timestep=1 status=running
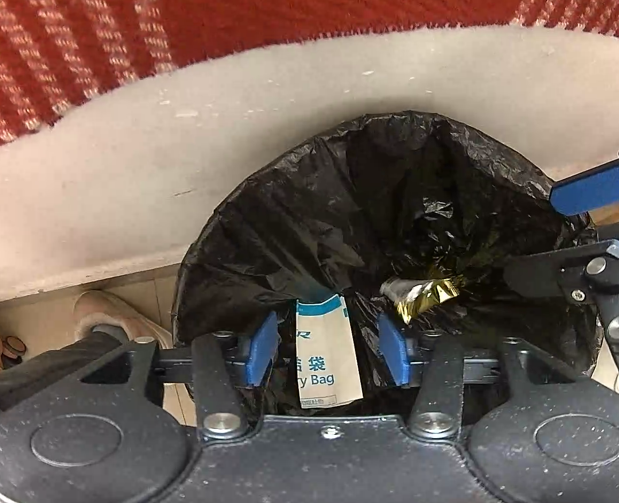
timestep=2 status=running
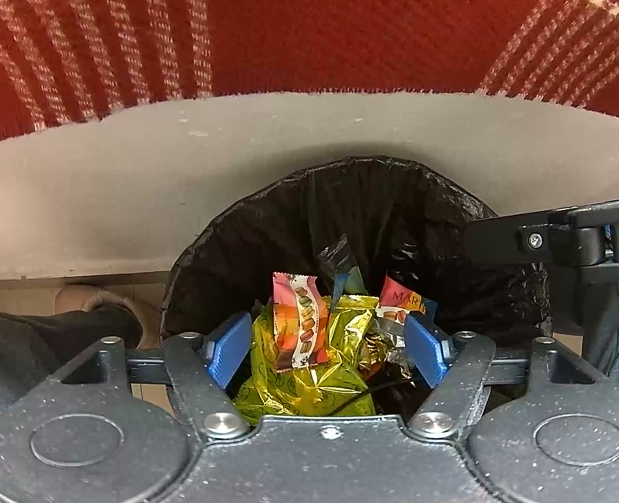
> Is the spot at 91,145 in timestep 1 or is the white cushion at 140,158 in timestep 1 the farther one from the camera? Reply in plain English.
Farther: the white cushion at 140,158 in timestep 1
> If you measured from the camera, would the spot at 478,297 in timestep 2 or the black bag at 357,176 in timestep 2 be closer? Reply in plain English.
The black bag at 357,176 in timestep 2 is closer.
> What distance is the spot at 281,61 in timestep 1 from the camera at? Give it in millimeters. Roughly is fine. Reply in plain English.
Close to 177 millimetres.
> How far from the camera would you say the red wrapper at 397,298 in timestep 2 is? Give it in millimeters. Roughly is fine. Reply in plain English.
About 367 millimetres.
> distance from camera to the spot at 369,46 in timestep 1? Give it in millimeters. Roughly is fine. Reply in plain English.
Looks like 170 millimetres.
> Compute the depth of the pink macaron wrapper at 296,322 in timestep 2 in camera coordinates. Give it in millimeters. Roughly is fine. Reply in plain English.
Somewhere near 310 millimetres.
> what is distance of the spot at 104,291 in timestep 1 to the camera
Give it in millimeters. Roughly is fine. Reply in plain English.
Close to 563 millimetres.
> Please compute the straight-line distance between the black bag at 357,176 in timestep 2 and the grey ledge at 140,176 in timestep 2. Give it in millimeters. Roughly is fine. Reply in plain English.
Close to 199 millimetres.
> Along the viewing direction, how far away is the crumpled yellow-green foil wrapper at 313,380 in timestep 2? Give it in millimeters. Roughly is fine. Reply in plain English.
It's roughly 329 millimetres from the lens.
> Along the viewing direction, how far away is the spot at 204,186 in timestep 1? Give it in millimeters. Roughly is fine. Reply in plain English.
Roughly 335 millimetres from the viewpoint.
